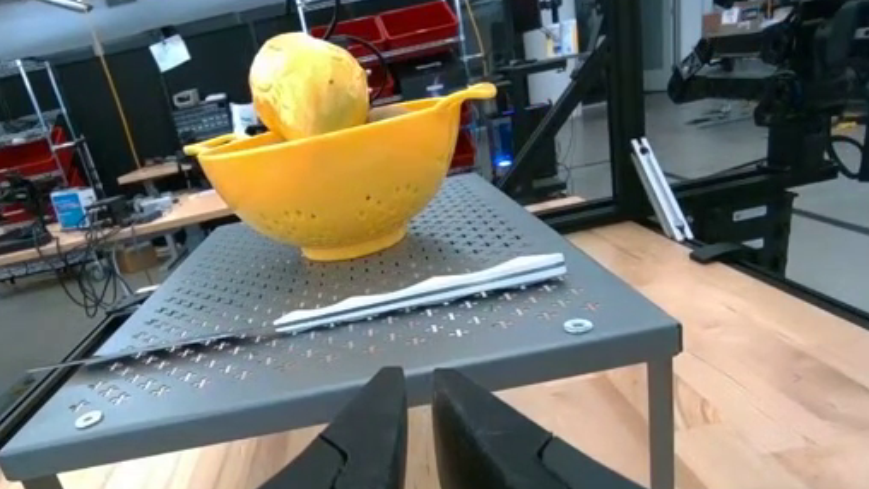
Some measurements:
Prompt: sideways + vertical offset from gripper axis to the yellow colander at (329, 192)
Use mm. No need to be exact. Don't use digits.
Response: Thirty millimetres to the left / fourteen millimetres up.

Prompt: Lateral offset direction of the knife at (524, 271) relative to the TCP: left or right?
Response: Right.

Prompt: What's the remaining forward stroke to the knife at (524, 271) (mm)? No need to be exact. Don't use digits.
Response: One hundred twenty millimetres.

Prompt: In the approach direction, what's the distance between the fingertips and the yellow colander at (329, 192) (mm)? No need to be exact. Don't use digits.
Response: One hundred sixty-seven millimetres.

